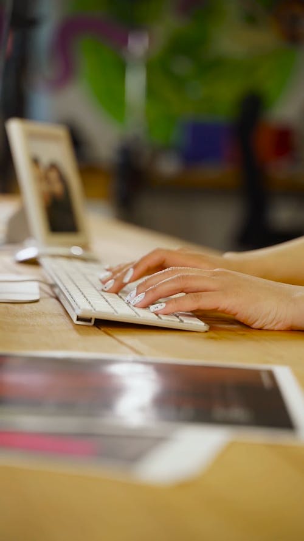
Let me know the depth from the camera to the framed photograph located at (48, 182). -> It's 1629mm away.
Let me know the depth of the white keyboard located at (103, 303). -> It's 1183mm away.
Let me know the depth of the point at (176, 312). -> It's 1198mm away.
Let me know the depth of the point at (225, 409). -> It's 961mm away.
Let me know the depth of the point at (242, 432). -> It's 939mm away.
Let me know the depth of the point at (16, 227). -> It's 1676mm away.
